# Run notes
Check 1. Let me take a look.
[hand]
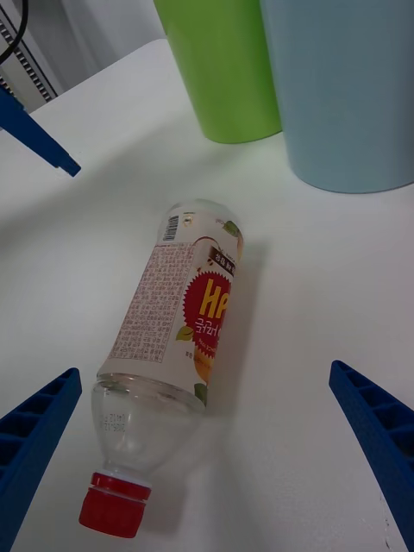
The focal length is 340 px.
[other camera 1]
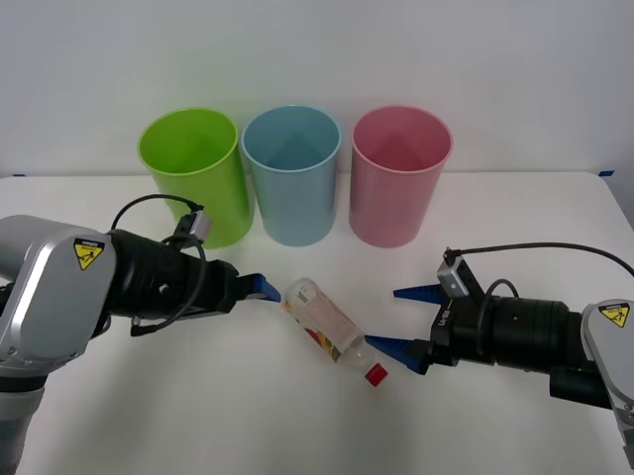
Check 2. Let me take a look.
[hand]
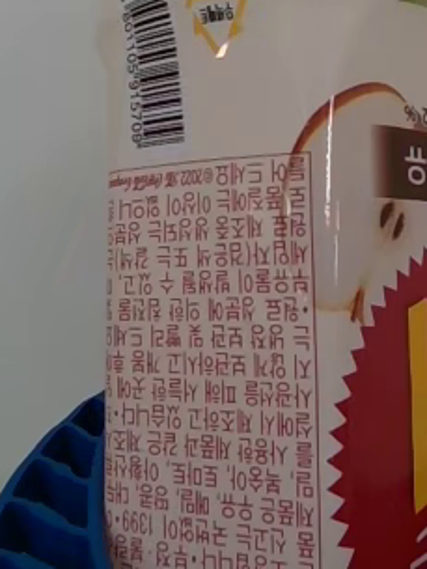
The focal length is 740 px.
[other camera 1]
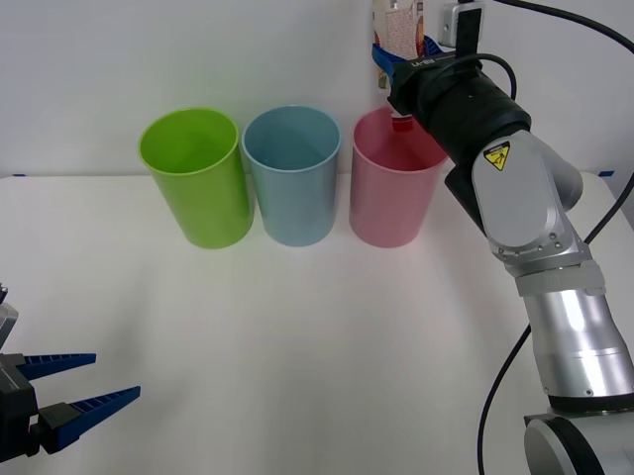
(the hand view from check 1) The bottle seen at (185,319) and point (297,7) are 0.209 metres apart.
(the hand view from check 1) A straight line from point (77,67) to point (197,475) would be 2.077 metres long.
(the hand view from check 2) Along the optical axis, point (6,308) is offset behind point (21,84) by 0.052 metres.
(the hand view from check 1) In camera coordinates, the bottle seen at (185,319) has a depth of 0.201 metres.
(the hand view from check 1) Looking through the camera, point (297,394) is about 0.212 metres away.
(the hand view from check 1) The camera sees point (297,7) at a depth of 0.212 metres.
